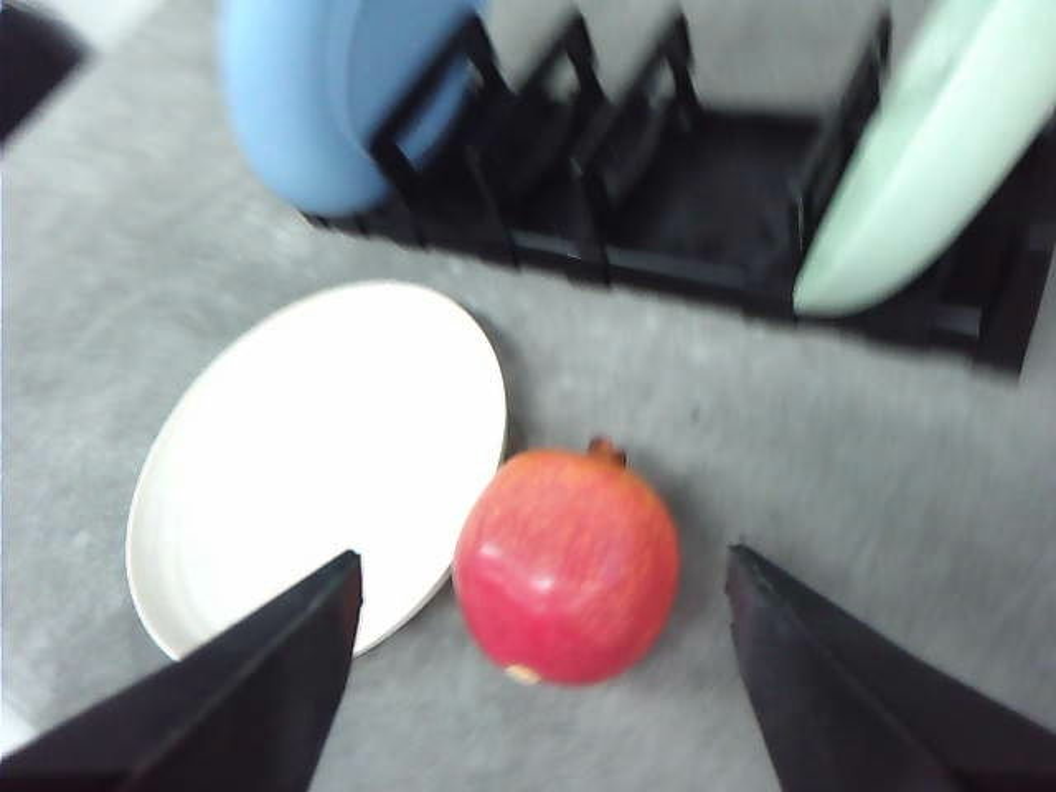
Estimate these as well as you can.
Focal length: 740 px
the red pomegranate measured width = 7.5 centimetres
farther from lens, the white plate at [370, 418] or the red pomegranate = The white plate
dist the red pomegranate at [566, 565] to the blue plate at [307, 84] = 23.5 centimetres
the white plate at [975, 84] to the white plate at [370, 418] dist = 29.4 centimetres
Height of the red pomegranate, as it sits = 7.1 centimetres
